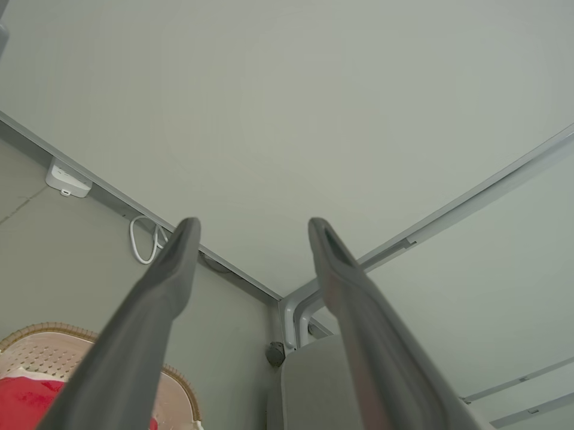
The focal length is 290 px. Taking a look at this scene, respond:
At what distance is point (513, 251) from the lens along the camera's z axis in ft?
2.922

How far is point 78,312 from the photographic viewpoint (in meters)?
0.521

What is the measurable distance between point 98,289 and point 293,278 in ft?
1.722

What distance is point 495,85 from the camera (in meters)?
0.603

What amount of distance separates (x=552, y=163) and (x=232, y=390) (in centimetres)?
93.7

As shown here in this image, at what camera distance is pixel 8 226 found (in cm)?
50.2

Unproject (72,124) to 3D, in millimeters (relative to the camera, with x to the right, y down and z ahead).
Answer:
(-451, -191, 567)

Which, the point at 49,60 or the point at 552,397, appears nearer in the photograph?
the point at 49,60

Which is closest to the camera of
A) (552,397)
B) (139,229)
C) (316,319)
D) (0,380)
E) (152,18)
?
(0,380)

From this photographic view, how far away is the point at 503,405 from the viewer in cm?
133.0

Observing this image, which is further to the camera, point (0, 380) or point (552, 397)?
point (552, 397)

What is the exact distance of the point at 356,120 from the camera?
2.047 feet

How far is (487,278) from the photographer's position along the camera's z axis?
0.954 metres

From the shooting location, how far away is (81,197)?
2.181ft

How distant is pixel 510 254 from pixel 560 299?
1.200ft

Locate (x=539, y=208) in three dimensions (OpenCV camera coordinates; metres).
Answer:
(0.670, -0.017, 0.803)

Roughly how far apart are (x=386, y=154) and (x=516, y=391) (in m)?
1.377

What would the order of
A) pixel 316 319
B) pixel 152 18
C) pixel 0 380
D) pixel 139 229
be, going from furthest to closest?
pixel 316 319 → pixel 139 229 → pixel 152 18 → pixel 0 380

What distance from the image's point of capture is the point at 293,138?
0.634 m

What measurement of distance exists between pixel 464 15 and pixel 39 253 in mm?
909

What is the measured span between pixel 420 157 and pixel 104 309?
2.484 ft

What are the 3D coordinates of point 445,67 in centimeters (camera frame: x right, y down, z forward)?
(31.0, -28.8, 57.4)

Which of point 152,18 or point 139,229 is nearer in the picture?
point 152,18
